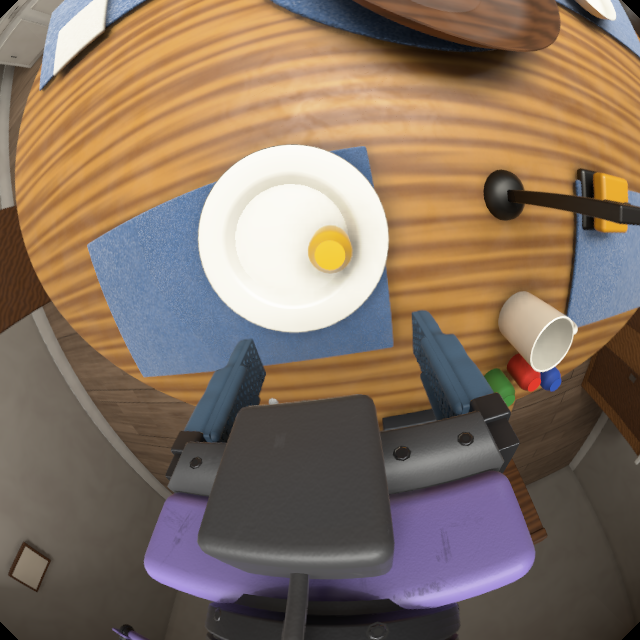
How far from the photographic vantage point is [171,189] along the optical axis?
280mm

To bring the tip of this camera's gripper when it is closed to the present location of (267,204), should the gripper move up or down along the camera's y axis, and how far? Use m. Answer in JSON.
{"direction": "up", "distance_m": 0.145}

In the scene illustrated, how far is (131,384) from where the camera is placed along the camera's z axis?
152.8 centimetres

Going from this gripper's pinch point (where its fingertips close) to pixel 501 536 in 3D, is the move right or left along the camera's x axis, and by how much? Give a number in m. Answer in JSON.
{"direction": "right", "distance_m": 0.029}

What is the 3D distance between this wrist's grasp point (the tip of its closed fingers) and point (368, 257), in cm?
16.0

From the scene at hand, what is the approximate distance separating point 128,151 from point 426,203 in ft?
1.347

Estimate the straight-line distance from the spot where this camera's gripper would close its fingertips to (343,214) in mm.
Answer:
176

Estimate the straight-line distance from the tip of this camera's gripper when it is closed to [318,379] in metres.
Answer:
0.252

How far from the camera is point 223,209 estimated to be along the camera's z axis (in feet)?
0.876

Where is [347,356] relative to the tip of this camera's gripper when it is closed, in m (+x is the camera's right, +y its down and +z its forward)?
(0.031, 0.037, 0.219)

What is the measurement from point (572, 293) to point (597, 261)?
8.5 cm

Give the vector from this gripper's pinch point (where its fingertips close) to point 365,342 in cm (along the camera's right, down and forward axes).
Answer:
(5.3, 1.5, 19.4)

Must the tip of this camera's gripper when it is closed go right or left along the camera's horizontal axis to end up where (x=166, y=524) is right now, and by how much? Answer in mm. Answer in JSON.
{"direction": "left", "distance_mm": 49}

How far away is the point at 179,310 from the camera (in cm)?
34.3

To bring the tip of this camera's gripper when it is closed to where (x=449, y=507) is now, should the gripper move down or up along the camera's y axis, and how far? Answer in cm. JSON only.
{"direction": "down", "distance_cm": 2.6}

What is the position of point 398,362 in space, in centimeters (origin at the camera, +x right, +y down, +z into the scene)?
(11.6, 6.3, 37.8)

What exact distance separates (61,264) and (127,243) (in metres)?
0.219

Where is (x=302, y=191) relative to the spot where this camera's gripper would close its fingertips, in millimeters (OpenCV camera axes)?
(-28, -156, 109)

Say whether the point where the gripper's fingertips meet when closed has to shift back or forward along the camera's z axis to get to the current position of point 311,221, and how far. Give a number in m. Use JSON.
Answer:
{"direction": "forward", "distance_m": 0.124}

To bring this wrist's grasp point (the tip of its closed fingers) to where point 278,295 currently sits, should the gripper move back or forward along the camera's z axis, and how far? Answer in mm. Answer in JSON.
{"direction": "forward", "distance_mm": 163}
